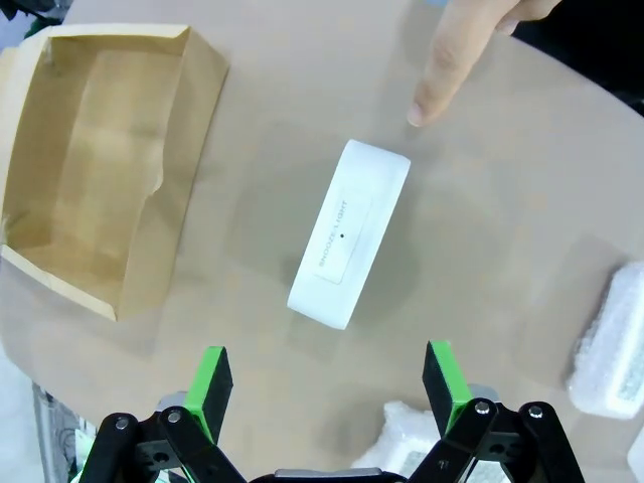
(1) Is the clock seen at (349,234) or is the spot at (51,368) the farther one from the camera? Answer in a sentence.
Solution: Ranking the clock seen at (349,234) and the spot at (51,368) by depth, the farther comes out as the spot at (51,368).
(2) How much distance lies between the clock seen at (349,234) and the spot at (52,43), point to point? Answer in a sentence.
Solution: Going straight from the clock seen at (349,234) to the spot at (52,43) covers 35.5 cm.
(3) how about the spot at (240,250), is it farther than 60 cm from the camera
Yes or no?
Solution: no
